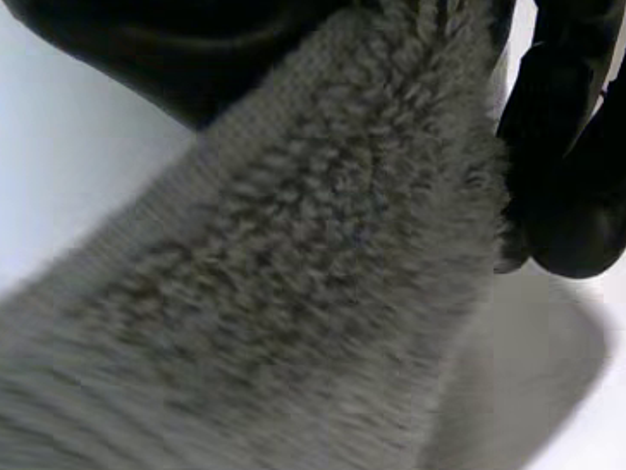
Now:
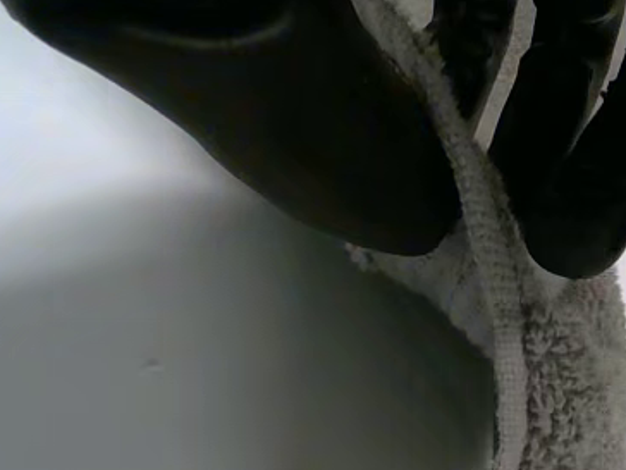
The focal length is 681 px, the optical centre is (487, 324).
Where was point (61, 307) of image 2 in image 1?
out of view
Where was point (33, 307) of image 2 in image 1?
out of view
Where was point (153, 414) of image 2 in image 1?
out of view
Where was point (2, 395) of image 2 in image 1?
out of view
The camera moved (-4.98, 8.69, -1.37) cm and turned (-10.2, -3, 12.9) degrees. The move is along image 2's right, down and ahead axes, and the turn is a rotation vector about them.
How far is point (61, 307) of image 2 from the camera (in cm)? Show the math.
Match in image 1: out of view, so can't triangulate
Depth by eye ≈ 12.9 cm
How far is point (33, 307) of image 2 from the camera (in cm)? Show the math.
Match in image 1: out of view, so can't triangulate
Depth by eye ≈ 12.6 cm
